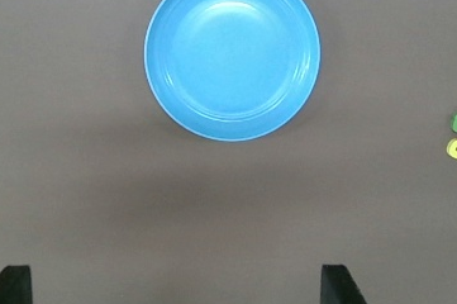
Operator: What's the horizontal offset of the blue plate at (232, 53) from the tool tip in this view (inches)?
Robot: right 1.4 inches
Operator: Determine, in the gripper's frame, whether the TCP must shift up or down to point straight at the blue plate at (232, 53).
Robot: up
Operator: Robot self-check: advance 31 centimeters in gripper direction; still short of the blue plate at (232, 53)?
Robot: yep
